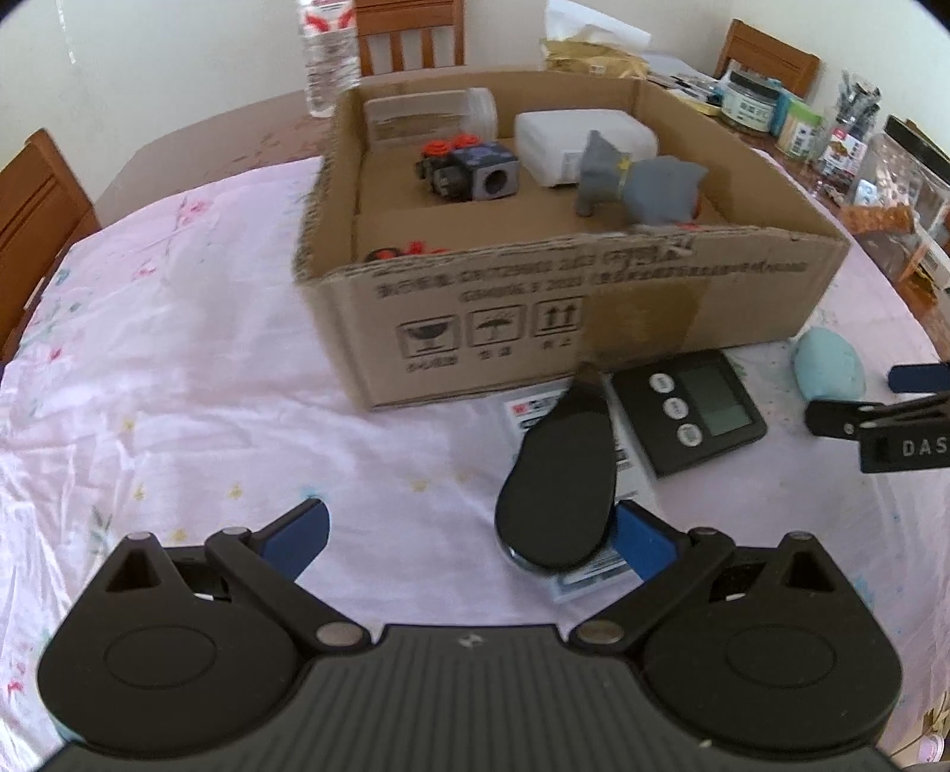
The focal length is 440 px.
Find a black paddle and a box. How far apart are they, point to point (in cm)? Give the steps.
Black paddle: pixel (557, 493), depth: about 14.6 cm
Box: pixel (594, 308), depth: about 15.9 cm
Difference across the image: about 6.8 cm
Depth difference = 15.9 - 14.6 = 1.3 cm
Distance = sqrt(difference across the image^2 + depth difference^2) = sqrt(6.8^2 + 1.3^2) = 6.9 cm
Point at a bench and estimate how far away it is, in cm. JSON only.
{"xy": [178, 386], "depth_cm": 19.5}
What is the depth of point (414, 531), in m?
0.162
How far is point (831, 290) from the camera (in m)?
0.241
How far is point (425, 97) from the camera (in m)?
0.260
